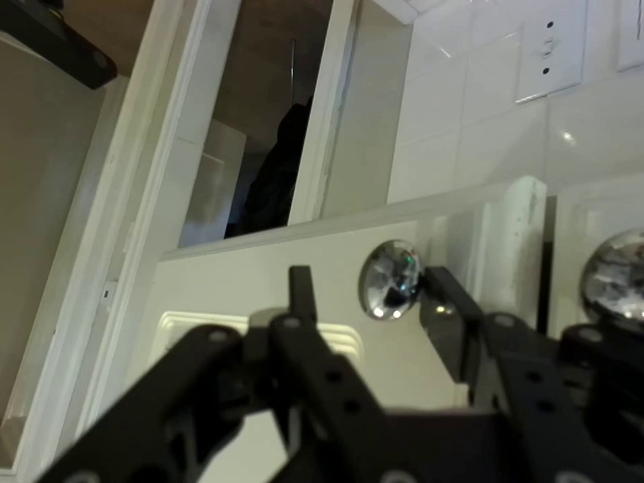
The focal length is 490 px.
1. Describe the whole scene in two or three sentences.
A black gripper is reaching toward a shiny knob on a pale cabinet door, which appears to be standing open. Another shiny knob is visible at the right edge, and a white tiled wall with a wall plate is at the top right. A dark area with a black object can be seen past the door.
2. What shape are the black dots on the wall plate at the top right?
Small and round
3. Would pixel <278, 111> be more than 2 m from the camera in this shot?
yes
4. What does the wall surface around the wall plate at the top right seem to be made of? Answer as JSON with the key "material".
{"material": "glossy tile"}
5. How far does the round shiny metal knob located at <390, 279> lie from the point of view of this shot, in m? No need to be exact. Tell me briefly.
Somewhere near 0.2 m.
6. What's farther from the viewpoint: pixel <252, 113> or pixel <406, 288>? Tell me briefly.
Looks like pixel <252, 113>.
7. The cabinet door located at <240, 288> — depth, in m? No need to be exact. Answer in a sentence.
It's roughly 0.3 m from the lens.
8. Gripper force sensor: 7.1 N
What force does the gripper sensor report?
The gripper force sensor reports 7.1 N.
